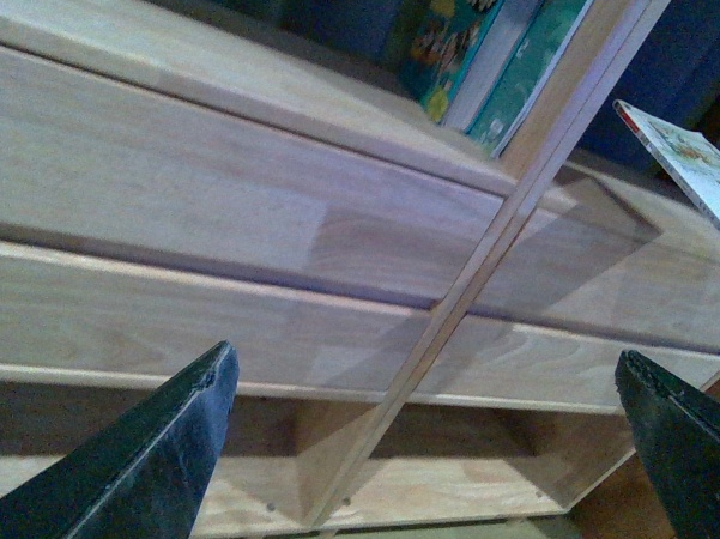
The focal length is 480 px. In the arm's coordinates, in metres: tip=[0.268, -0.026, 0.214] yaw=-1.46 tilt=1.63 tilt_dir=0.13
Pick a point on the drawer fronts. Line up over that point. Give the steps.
Drawer fronts: pixel (240, 161)
Going straight down, the gripper lands at: (341, 511)
Error right in the image: about -0.096 m
Error up in the image: about 0.282 m
Image right, in the arm's axes = (cos(yaw), sin(yaw)) = (cos(-1.46), sin(-1.46)) = (0.111, -0.994)
Image up, in the arm's axes = (-sin(yaw), cos(yaw)) = (0.994, 0.111)
Move = error right * image right + error up * image up = -0.096 * (0.111, -0.994) + 0.282 * (0.994, 0.111) = (0.270, 0.127) m
Goal = tip + move = (0.268, -0.026) + (0.270, 0.127) = (0.538, 0.101) m
Length of the move = sqrt(0.270^2 + 0.127^2) = 0.298 m
Lined up to begin with (within 0.02 m)? 0.298 >= 0.02, so no
